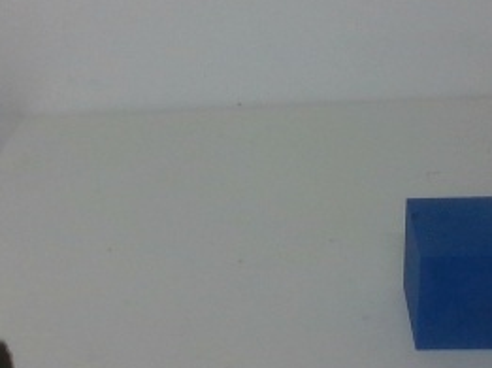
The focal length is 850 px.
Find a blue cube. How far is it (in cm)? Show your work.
Position in the image: (470, 272)
Edge pixels: (472, 197), (472, 348)
Size in the image = 348 − 197 = 151 px
Physical size ≈ 7.0 cm
Distance = focal length × physical size ÷ size in the image = 850 × 7.0 ÷ 151 = 39.4 cm
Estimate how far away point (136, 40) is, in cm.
63.2
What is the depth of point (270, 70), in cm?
64.0
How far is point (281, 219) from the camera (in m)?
0.501
